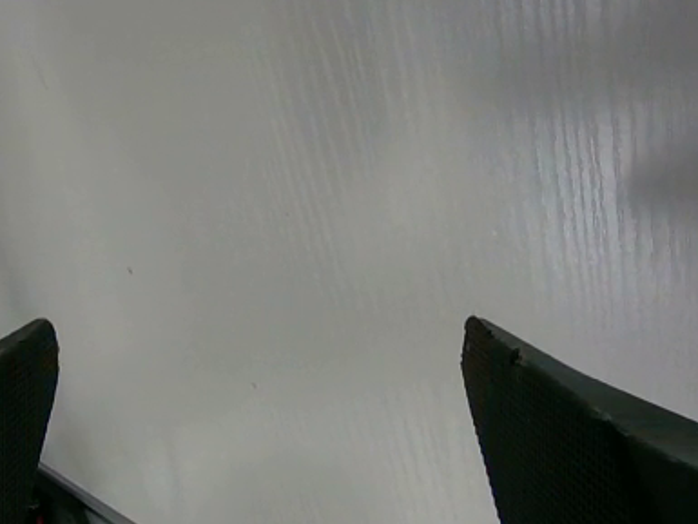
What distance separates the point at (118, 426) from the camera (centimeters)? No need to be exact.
42 centimeters.
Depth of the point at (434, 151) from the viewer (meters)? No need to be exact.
0.19 meters.
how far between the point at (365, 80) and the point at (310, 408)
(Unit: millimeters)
139 millimeters.
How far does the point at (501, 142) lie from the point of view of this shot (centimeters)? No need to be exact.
18 centimeters.
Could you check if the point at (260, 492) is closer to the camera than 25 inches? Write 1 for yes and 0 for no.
1
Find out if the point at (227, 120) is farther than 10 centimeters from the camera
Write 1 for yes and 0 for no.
1
